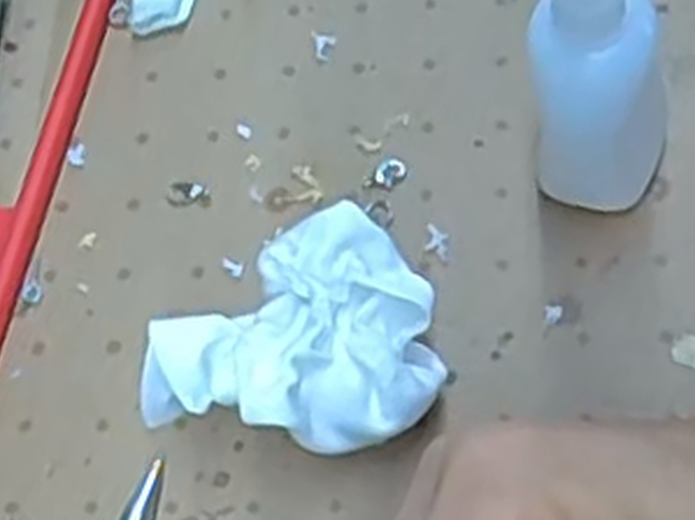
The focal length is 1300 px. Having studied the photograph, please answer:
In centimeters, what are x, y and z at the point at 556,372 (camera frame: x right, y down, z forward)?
(5.1, 2.7, 31.8)

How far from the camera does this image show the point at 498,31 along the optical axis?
1.180 ft

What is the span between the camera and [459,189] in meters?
0.343

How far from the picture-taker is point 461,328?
1.073 ft

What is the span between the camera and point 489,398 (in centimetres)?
31.7

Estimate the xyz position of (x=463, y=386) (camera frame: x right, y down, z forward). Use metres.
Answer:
(0.028, 0.030, 0.319)

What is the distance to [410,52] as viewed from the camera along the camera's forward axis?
363 millimetres

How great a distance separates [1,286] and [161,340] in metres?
0.064

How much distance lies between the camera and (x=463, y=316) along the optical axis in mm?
328

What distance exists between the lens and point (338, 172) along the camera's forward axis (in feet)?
1.149

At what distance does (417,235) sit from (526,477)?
134mm

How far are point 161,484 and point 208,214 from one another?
0.072 metres

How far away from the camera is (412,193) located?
1.129 feet

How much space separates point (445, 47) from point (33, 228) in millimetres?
122

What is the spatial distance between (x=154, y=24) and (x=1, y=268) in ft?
0.269

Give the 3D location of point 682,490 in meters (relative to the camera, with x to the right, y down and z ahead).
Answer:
(0.055, 0.038, 0.215)

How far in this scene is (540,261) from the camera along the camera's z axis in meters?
0.330
